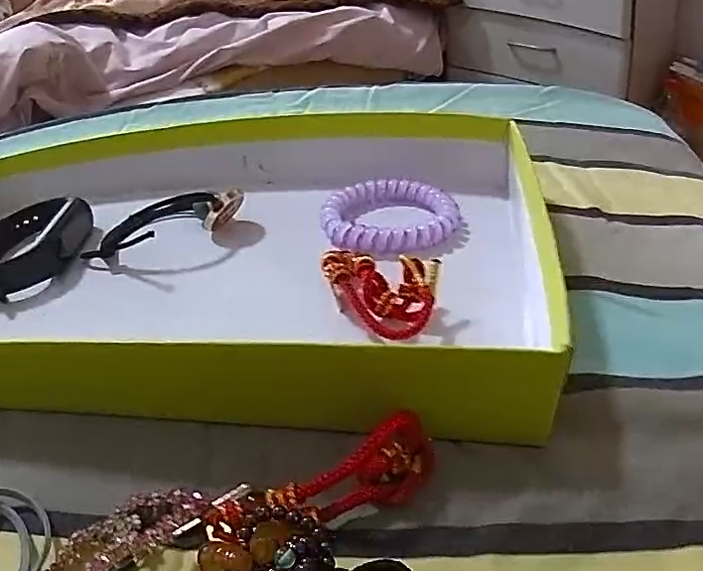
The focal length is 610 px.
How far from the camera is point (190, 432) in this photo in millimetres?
165

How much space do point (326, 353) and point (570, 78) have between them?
3.726 feet

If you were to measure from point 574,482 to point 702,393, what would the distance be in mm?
58

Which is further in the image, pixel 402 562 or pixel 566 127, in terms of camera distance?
pixel 566 127

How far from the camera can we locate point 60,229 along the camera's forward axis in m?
0.235

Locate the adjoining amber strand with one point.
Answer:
(234, 544)

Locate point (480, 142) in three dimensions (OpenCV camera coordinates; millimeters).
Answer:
(56, -64, 260)

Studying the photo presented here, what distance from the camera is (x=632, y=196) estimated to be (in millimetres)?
265

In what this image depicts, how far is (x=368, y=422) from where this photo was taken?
6.18 inches

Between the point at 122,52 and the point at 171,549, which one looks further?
the point at 122,52

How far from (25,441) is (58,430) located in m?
0.012

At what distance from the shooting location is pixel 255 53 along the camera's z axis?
36.60 inches

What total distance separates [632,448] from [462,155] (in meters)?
0.153

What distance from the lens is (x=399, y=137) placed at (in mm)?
267

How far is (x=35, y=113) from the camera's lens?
2.449 ft

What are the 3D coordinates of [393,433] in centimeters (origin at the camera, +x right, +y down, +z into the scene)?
(1.0, 3.5, 14.1)

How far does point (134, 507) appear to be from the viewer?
142 millimetres

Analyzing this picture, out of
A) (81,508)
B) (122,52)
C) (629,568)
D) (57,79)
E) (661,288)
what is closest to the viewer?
(629,568)

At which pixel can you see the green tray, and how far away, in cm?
(190, 380), 15.5 cm
